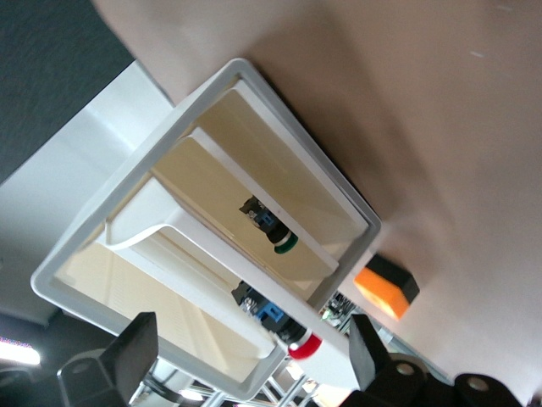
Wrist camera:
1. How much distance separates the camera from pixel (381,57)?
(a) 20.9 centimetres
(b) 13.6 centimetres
a
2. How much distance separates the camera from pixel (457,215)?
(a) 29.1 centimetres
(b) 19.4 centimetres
a
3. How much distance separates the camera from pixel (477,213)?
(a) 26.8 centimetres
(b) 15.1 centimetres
a
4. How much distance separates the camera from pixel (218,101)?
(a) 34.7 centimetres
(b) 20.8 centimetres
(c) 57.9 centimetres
a
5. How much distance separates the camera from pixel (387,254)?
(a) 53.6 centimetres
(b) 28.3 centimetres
a
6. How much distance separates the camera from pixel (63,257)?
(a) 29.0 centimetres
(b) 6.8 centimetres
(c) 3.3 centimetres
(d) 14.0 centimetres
a
